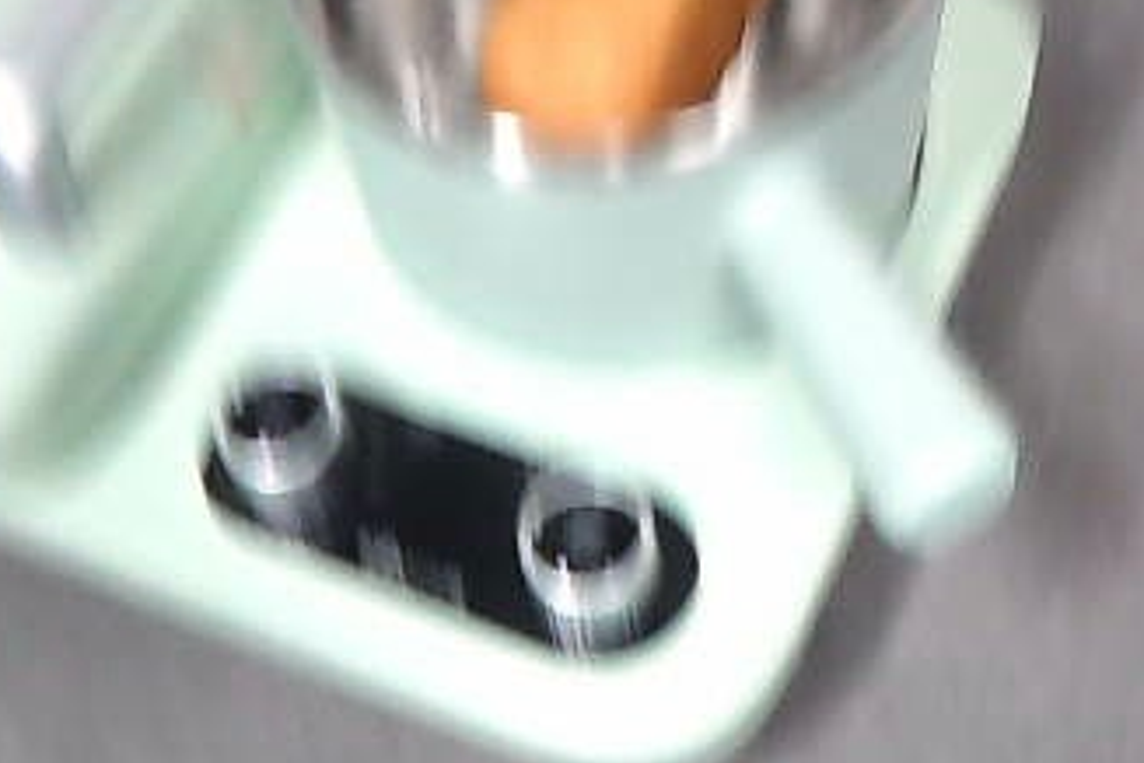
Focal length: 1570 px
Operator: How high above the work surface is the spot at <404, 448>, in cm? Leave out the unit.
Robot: 5.6
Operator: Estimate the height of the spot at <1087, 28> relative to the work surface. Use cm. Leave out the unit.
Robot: 0.0
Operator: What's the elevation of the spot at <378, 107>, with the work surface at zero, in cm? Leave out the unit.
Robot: 14.3
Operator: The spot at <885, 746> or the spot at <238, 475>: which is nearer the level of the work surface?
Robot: spot at <885, 746>
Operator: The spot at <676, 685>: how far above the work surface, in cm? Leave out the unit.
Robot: 5.3
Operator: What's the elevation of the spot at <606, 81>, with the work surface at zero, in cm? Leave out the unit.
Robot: 13.1
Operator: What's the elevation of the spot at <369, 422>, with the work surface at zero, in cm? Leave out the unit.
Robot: 5.6
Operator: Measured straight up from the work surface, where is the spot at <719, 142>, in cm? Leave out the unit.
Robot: 14.0
